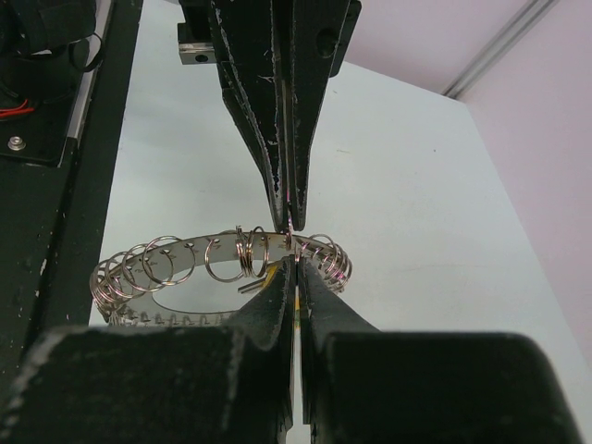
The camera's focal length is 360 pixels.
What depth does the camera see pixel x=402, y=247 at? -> 52.4 cm
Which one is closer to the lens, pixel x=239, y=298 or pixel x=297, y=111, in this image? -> pixel x=297, y=111
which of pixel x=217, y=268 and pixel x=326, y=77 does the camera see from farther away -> pixel x=217, y=268
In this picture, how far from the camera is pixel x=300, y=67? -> 13.1 cm
